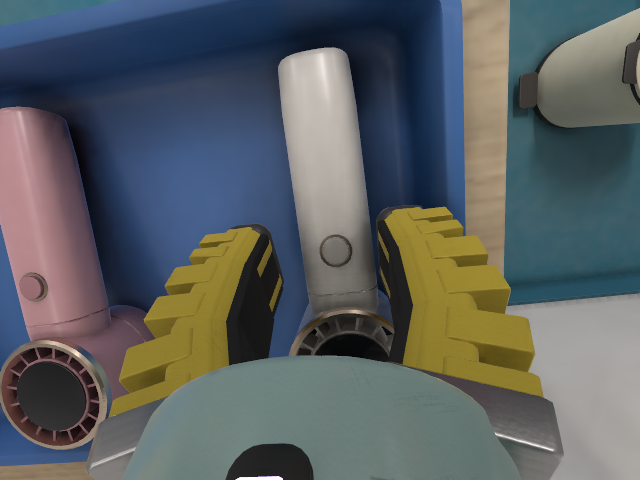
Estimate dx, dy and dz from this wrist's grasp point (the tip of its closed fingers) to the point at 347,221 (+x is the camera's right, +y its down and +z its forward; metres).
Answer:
(0.008, -0.017, 0.005)

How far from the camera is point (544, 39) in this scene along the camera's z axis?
2.929ft

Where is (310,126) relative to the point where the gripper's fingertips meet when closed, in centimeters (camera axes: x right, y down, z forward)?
(-0.6, -5.3, 0.2)

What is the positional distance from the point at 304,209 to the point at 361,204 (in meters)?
0.023

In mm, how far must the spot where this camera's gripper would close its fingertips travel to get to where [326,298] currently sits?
18

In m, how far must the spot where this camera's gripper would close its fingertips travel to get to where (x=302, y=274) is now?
0.058

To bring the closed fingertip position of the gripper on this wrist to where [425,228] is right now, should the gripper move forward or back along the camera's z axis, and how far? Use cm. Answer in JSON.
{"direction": "back", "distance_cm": 2.1}

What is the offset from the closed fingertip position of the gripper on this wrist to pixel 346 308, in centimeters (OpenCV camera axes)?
(0.8, 1.8, 0.7)

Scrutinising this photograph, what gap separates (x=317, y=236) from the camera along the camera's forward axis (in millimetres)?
125

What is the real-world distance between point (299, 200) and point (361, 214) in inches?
1.01

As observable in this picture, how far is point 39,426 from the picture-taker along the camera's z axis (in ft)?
0.474

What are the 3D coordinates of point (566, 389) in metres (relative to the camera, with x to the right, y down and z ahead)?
(0.542, 0.329, 0.682)

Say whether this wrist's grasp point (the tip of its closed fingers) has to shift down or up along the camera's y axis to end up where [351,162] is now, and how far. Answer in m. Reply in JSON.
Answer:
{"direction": "up", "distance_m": 0.040}

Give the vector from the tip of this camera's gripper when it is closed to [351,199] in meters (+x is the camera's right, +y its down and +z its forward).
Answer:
(0.010, -0.026, 0.005)

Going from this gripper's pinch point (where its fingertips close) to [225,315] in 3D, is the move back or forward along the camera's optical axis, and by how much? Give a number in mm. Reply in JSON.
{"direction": "back", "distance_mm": 35}

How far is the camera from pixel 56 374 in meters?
0.138

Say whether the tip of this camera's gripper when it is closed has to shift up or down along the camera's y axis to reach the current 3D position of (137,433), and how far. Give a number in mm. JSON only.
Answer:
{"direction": "down", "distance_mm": 25}

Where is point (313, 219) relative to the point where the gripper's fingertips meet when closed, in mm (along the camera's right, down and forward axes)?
(-5, -18, 6)

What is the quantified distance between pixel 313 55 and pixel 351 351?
0.380ft

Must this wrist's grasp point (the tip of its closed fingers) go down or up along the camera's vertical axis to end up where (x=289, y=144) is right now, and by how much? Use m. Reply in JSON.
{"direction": "up", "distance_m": 0.048}
